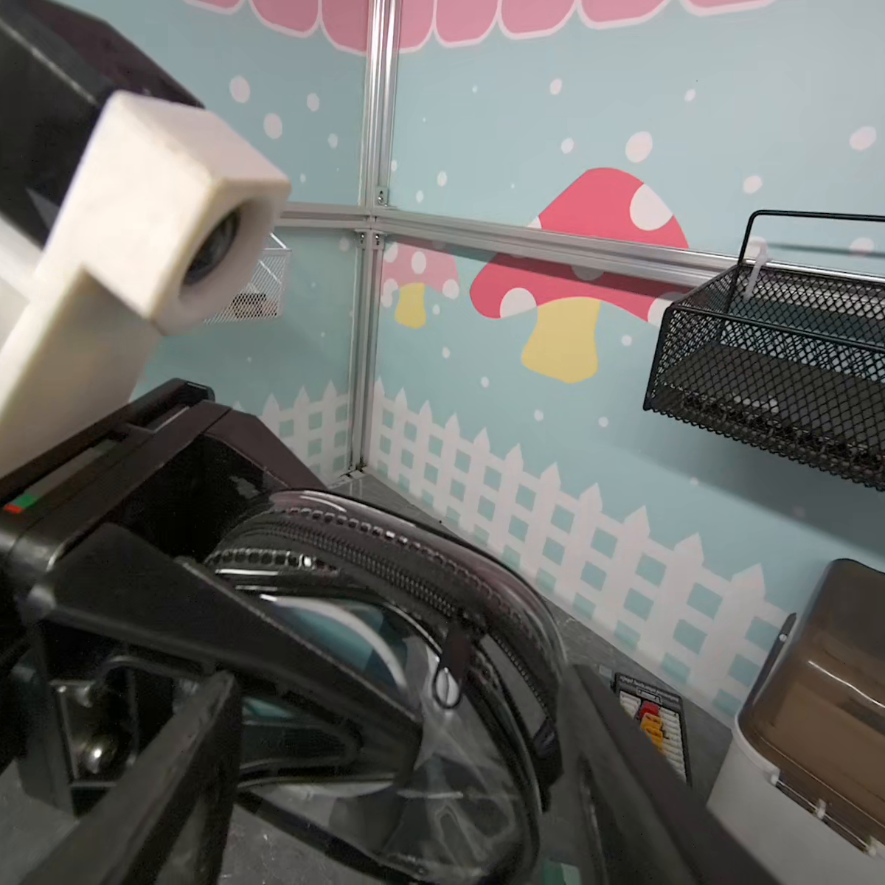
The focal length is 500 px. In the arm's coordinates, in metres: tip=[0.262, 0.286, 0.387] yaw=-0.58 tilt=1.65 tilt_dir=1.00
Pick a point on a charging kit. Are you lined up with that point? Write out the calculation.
Charging kit: pixel (294, 735)
Where the gripper would land if it went straight down: (392, 736)
Gap right in the picture: about -0.021 m
Gap up in the picture: about 0.004 m
Picture right, in the arm's axes = (cos(yaw), sin(yaw)) = (cos(-0.58), sin(-0.58)) = (0.836, -0.548)
Picture up, in the arm's axes = (-sin(yaw), cos(yaw)) = (0.548, 0.836)
Move = gap right * picture right + gap up * picture up = -0.021 * (0.836, -0.548) + 0.004 * (0.548, 0.836) = (-0.015, 0.015) m
New position = tip + move = (0.262, 0.286) + (-0.015, 0.015) = (0.247, 0.301) m
Distance to move = sqrt((-0.015)^2 + 0.015^2) = 0.021 m
Lined up (within 0.02 m)? 0.021 >= 0.02, so no
